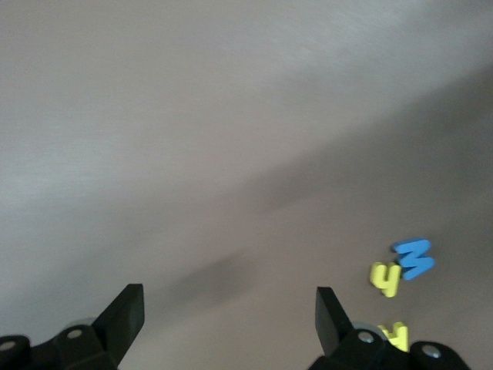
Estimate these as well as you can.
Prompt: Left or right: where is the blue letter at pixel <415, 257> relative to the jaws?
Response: right

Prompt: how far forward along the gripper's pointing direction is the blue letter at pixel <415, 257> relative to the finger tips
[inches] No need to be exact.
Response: 5 inches

